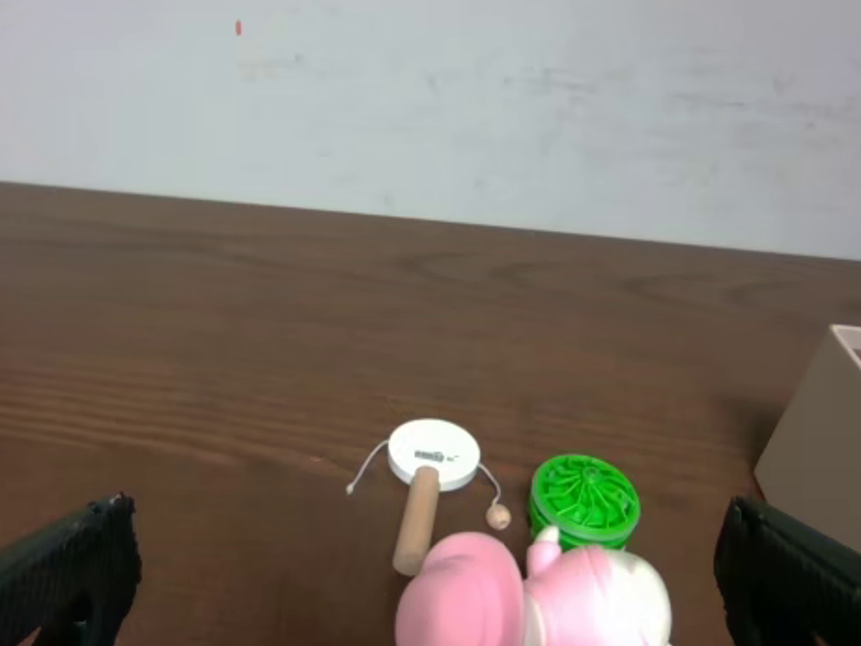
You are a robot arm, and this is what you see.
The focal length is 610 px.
Operator: If a tool sits on the right side of the green round ridged toy @ (583, 493) in the camera's view and pushes it sideways, will the green round ridged toy @ (583, 493) move away from the gripper?
Robot: no
Operator: Sweeping left in the camera image, does the gripper travel away from or toward the pink toy @ (587, 603)?
Robot: away from
Operator: Would cropping away the right half of this picture keep the pink toy @ (587, 603) in view?
Robot: no
Operator: Should an alarm that triggers when the green round ridged toy @ (583, 493) is left of the gripper in the camera view stay silent?
Robot: yes
